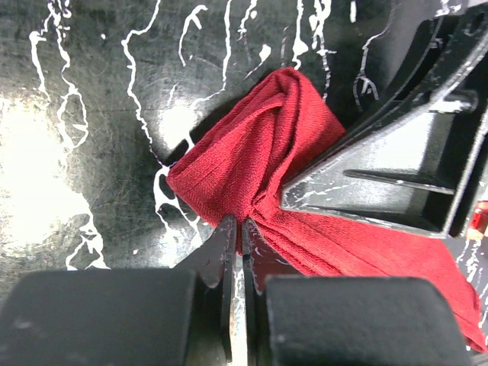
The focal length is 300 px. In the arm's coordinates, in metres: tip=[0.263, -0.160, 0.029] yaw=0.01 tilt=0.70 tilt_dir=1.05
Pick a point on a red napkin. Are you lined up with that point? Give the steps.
Red napkin: pixel (234, 171)
Spot straight below the gripper: (241, 224)
Error right in the image ≈ -0.001 m
Error up in the image ≈ 0.025 m
Image right, in the arm's axes = (cos(yaw), sin(yaw)) = (cos(0.01), sin(0.01)) = (1.000, 0.010)
Image up, in the arm's axes = (-sin(yaw), cos(yaw)) = (-0.010, 1.000)
Move = error right · image right + error up · image up = -0.001 · (1.000, 0.010) + 0.025 · (-0.010, 1.000) = (-0.001, 0.025) m
New position = tip + move = (0.263, -0.160) + (-0.001, 0.025) = (0.262, -0.135) m
Distance to move = √((-0.001)² + 0.025²) = 0.025 m
Lined up (within 0.02 m)? 0.025 ≥ 0.02, so no
